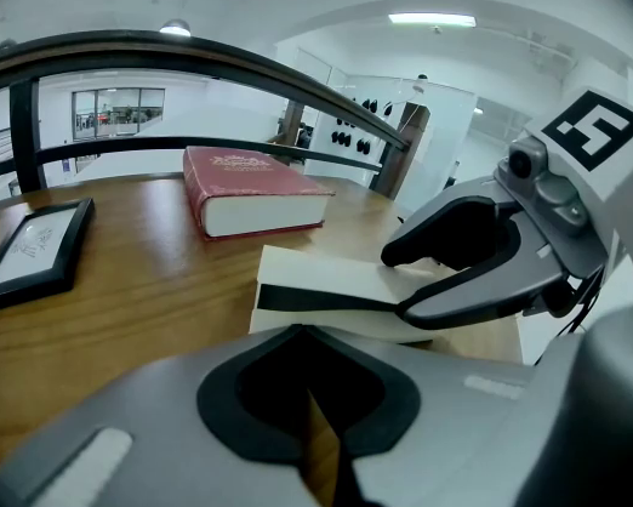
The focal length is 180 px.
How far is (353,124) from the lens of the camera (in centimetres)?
62.7

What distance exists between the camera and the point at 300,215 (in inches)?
9.01

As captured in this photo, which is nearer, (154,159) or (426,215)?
(426,215)

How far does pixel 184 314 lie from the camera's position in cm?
10.1

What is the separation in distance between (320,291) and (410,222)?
0.313ft

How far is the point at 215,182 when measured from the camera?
0.555 feet

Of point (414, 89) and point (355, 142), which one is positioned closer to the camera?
point (414, 89)

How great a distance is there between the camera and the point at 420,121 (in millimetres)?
927

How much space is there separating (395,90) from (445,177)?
1.752m

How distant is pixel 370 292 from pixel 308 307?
4.5 centimetres

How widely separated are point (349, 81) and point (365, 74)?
36.9 centimetres

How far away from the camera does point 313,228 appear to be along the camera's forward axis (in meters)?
0.254

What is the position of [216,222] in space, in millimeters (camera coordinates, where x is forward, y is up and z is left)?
(161, 30, 98)

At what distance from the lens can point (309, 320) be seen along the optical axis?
0.119 meters

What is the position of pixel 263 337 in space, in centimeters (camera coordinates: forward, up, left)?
(8.6, -4.3, 2.6)

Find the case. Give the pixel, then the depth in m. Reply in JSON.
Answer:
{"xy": [321, 298], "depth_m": 0.119}

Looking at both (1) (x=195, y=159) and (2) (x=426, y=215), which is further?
(1) (x=195, y=159)

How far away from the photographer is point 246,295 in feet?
0.438
